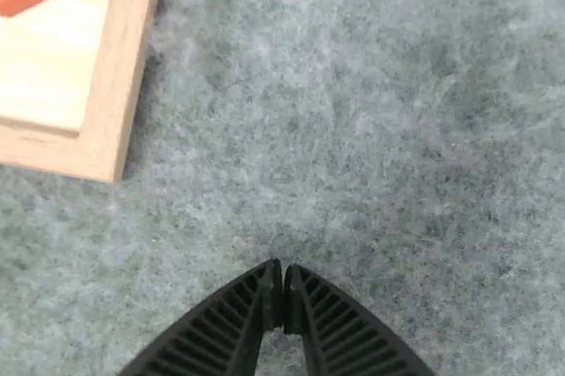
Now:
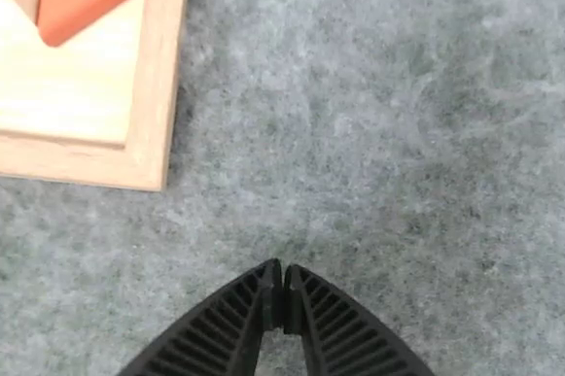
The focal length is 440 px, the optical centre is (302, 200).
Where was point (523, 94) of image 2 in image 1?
[546, 99]
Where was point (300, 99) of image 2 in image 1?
[322, 97]
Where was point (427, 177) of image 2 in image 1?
[446, 179]
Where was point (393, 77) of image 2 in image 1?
[416, 77]
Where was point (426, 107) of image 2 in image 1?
[448, 109]
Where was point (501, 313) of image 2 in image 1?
[516, 318]
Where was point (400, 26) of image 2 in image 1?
[424, 27]
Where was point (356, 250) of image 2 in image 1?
[373, 250]
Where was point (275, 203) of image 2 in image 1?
[294, 201]
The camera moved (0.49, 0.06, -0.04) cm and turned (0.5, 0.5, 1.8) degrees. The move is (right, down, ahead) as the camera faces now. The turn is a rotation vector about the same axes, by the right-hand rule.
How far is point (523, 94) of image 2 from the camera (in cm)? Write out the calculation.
Match in image 1: (546, 99)
Lens distortion: small
Corrected for the turn = (546, 99) rotated by (-0.5, -0.5, -1.8) degrees = (537, 96)
Disparity in x = 537 - 523 = 14 px
Pixels from centre = 537 - 302 = 235 px
Depth = (focal length * move right - pixels from centre * move ahead) / disparity = (440 * 0.49 - 235 * (-0.04)) / 14 = (215.6 - (-9.4)) / 14 = 225 / 14 = 16.1 cm
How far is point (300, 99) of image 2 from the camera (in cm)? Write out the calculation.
Match in image 1: (322, 97)
Lens distortion: small
Corrected for the turn = (322, 97) rotated by (-0.5, -0.5, -1.8) degrees = (315, 101)
Disparity in x = 315 - 300 = 15 px
Pixels from centre = 315 - 302 = 13 px
Depth = (focal length * move right - pixels from centre * move ahead) / disparity = (440 * 0.49 - 13 * (-0.04)) / 15 = (215.6 - (-0.52)) / 15 = 216.12 / 15 = 14.4 cm
